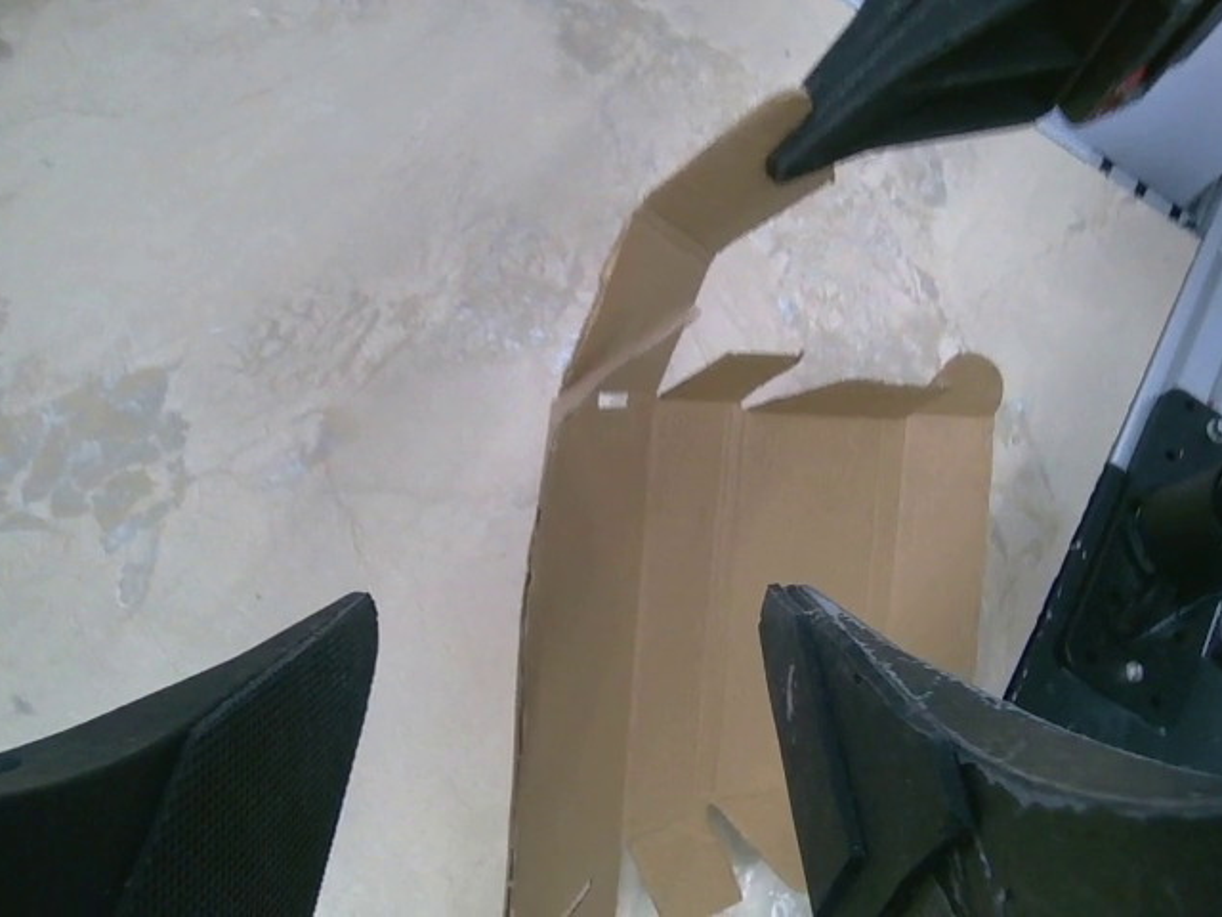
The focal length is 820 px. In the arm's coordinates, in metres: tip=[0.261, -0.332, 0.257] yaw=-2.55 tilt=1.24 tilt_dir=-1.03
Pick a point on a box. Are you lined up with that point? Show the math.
Box: pixel (716, 497)
Where the gripper would land, going straight down: (520, 721)
Error right in the image ≈ 0.071 m
Error up in the image ≈ 0.081 m
Image right, in the arm's axes = (cos(yaw), sin(yaw)) = (cos(-2.55), sin(-2.55)) = (-0.830, -0.558)
Image up, in the arm's axes = (-sin(yaw), cos(yaw)) = (0.558, -0.830)
Move = error right * image right + error up * image up = 0.071 * (-0.830, -0.558) + 0.081 * (0.558, -0.830) = (-0.014, -0.107) m
Goal = tip + move = (0.261, -0.332) + (-0.014, -0.107) = (0.247, -0.439) m
Distance to move = sqrt((-0.014)^2 + (-0.107)^2) = 0.108 m
Lined up (within 0.02 m)? 0.108 >= 0.02, so no
